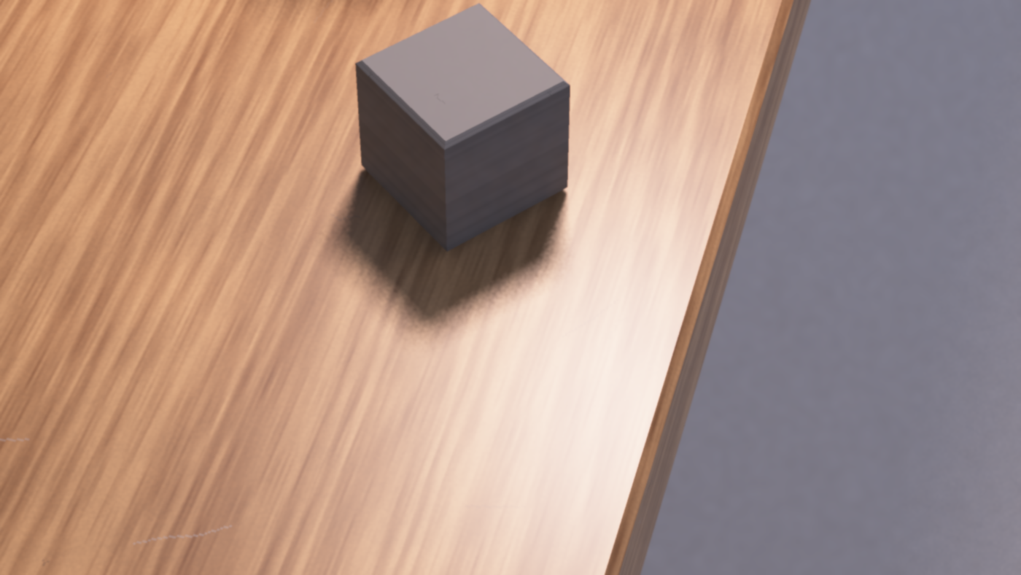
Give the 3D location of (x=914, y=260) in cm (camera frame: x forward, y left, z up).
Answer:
(148.9, -24.0, 1.6)

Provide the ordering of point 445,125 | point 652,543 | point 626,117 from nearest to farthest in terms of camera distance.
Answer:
point 445,125 < point 626,117 < point 652,543

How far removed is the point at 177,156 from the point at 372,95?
0.045 m

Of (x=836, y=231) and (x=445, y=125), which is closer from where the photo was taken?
(x=445, y=125)

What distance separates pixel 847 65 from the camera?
1.604 meters

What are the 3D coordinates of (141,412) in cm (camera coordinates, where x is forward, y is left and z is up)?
(42.7, 6.3, -2.1)

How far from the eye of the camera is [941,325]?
1454 millimetres

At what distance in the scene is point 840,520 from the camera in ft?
4.456

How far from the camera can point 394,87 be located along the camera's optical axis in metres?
0.442

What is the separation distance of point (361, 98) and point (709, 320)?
0.254ft

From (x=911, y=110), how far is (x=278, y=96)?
1137 millimetres

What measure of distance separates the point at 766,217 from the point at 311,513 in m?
1.118

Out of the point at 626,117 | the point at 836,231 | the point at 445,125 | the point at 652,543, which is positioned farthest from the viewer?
the point at 836,231

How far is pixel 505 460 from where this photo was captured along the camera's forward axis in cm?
42.0

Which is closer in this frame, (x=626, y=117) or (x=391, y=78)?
(x=391, y=78)

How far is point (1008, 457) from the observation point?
1.388m

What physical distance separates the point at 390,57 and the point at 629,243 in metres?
0.055

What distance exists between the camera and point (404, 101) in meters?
0.439

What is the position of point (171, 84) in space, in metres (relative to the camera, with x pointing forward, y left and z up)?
(0.482, 0.065, 0.039)

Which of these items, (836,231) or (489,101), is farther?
(836,231)

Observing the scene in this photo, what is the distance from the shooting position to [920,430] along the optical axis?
55.16 inches

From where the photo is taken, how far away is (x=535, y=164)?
0.452m
